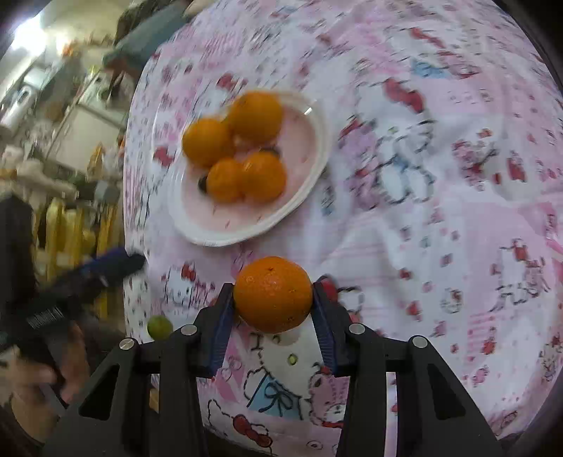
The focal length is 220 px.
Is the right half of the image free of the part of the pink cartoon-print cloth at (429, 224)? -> No.
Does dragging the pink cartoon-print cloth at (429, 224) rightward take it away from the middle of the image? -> Yes.
